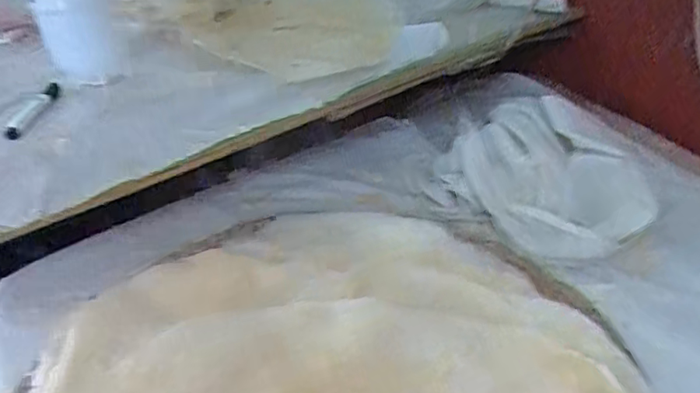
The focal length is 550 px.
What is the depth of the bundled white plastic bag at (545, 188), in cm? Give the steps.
Endpoints: (492, 110), (615, 249)
True size ≈ 26.2 cm
Size in pixels = √((615 - 492)² + (249 - 110)²) = 186 px
Depth = focal length × true size / size in pixels = 550 × 26.2 / 186 = 77.5 cm
